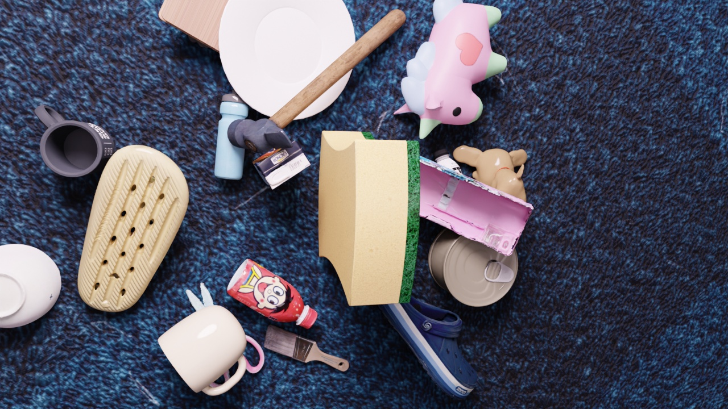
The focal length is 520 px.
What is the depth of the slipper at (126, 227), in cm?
72.3
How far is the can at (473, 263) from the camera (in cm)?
85.3
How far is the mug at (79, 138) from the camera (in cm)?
68.6
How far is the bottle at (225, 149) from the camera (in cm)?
75.3
